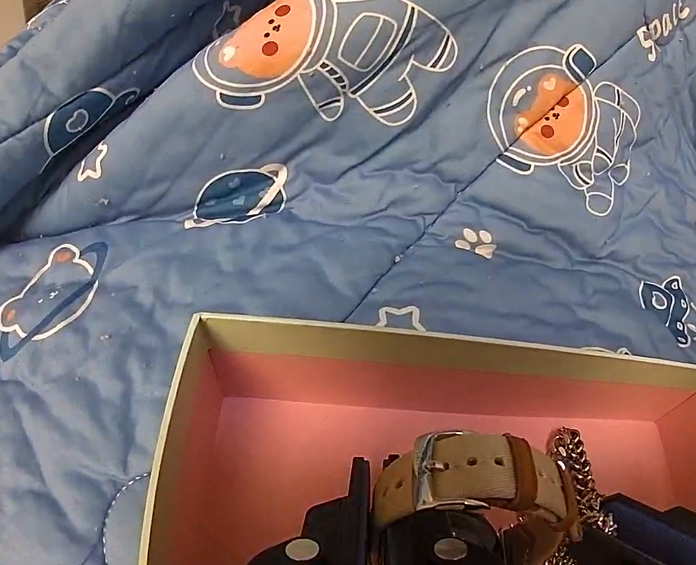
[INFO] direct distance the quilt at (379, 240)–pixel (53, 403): 159 millimeters
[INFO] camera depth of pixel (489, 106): 190 millimeters
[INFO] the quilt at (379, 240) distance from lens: 198 millimeters
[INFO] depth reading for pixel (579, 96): 186 millimeters
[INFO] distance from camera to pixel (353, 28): 157 millimeters
